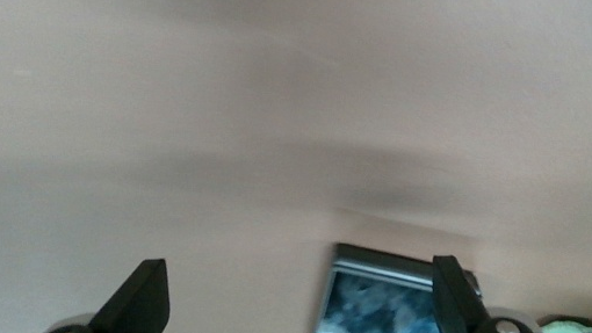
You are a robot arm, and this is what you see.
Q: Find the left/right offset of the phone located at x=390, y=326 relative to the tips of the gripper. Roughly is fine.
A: right: 4 centimetres
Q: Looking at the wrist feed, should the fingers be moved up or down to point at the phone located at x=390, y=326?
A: down
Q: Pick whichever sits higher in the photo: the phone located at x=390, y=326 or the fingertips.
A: the fingertips
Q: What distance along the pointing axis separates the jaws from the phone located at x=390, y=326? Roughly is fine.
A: 5 centimetres
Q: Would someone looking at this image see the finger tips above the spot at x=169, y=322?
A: yes
